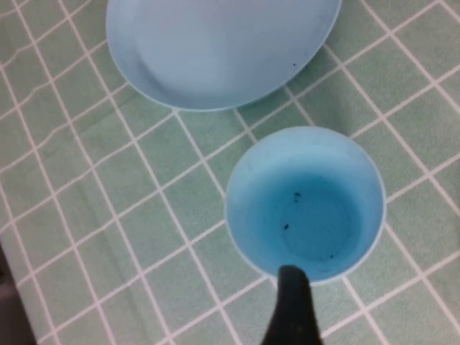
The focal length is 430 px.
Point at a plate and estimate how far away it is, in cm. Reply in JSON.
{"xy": [216, 43], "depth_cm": 35.8}
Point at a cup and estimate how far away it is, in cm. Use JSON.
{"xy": [305, 205], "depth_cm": 30.8}
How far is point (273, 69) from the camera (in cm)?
34.0
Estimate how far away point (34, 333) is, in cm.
34.9
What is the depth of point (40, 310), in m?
0.353
